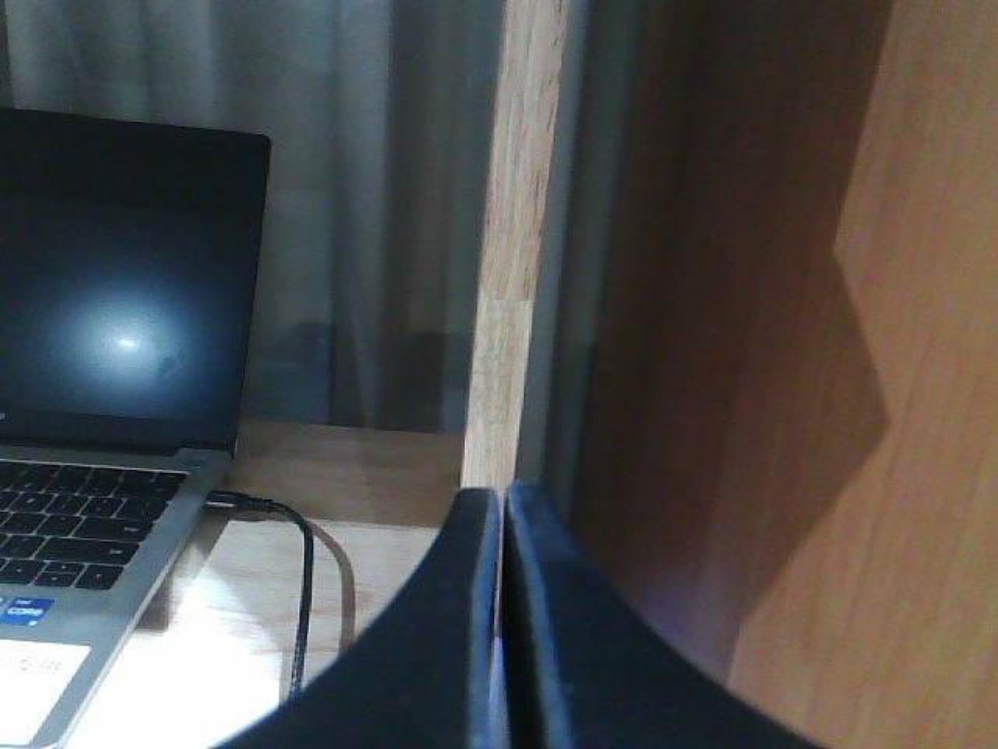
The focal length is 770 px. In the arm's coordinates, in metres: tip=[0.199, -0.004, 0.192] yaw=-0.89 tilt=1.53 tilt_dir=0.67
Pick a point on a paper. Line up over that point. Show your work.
Paper: pixel (36, 670)
Where the gripper would land: below the picture
Gap right in the picture ≈ -0.169 m
Gap up in the picture ≈ 0.143 m
Picture right, in the arm's axes = (cos(yaw), sin(yaw)) = (cos(-0.89), sin(-0.89)) = (0.629, -0.777)
Picture up, in the arm's axes = (-sin(yaw), cos(yaw)) = (0.777, 0.629)
Move = gap right * picture right + gap up * picture up = -0.169 * (0.629, -0.777) + 0.143 * (0.777, 0.629) = (0.005, 0.221) m
Goal = tip + move = (0.199, -0.004) + (0.005, 0.221) = (0.204, 0.217) m
Distance to move = sqrt(0.005^2 + 0.221^2) = 0.221 m
Lined up to begin with (within 0.02 m)? 0.221 >= 0.02, so no
